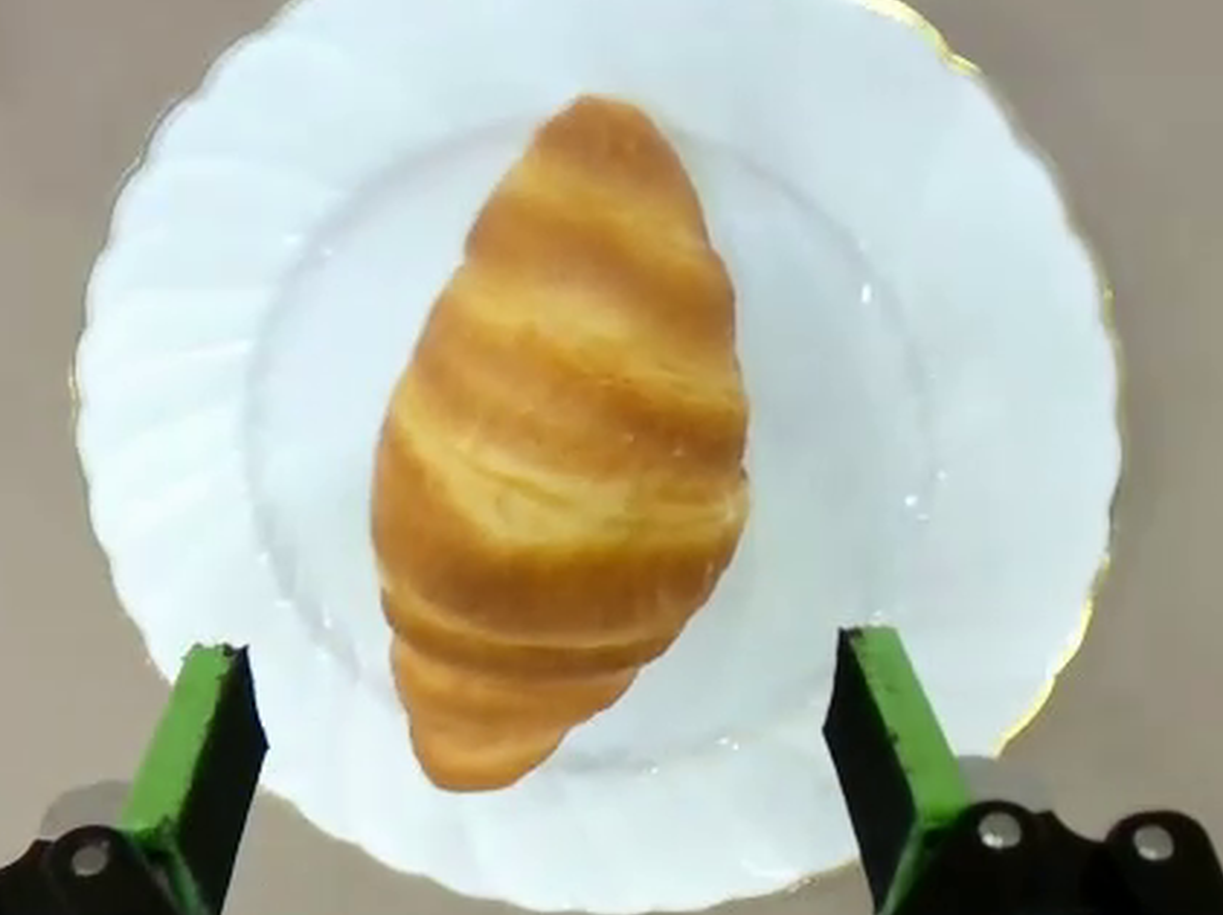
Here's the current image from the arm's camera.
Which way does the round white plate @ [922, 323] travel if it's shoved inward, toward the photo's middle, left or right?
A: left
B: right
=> A
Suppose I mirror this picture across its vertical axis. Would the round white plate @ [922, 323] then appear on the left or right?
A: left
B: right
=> A
